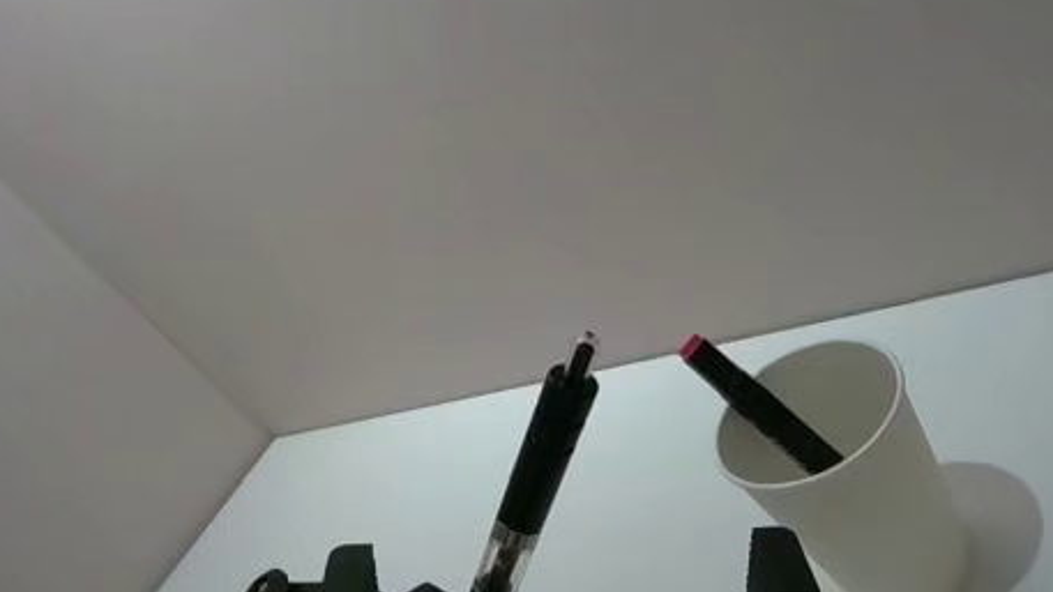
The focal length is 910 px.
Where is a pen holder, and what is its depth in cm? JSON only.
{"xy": [876, 521], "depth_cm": 37.2}
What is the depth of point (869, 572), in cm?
39.5
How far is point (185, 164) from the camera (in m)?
0.78
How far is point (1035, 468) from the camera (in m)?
0.44
